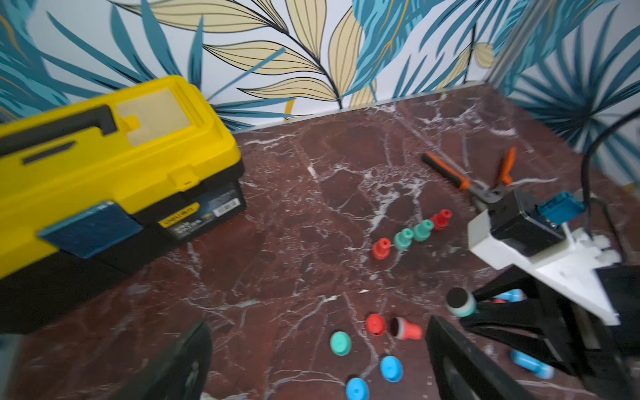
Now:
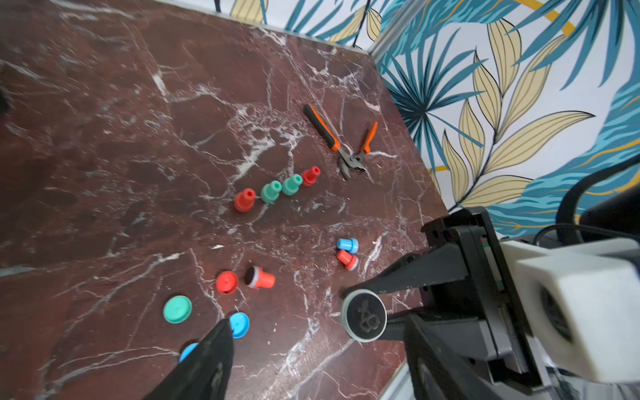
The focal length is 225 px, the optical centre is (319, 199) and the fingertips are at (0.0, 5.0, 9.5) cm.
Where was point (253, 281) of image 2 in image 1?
[400, 332]
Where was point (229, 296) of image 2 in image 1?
[379, 338]
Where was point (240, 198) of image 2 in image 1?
[377, 247]
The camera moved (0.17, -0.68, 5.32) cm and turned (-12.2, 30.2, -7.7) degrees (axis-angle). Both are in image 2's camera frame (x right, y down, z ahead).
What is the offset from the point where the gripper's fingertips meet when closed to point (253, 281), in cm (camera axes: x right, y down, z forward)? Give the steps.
In image 1: (400, 332)
Lens distortion: small, but non-square pixels can throw off triangulation
Estimated depth ~ 29.0 cm
Right of the camera ~ -8.6 cm
Down from the camera ~ 9.9 cm
Offset = (right, down, depth) - fingertips = (-8.6, 9.9, 29.0) - (0.0, 5.0, 9.5) = (-8.6, 4.9, 19.5) cm
Between the fingers? no
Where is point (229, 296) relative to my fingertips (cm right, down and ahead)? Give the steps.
In image 1: (379, 338)
Lens distortion: small, but non-square pixels can throw off triangulation
Estimated depth ~ 29.2 cm
Right of the camera ~ -11.7 cm
Down from the camera ~ 11.9 cm
Offset = (right, down, depth) - fingertips = (-11.7, 11.9, 29.2) - (0.0, 5.0, 9.5) = (-11.7, 6.9, 19.7) cm
Between the fingers? no
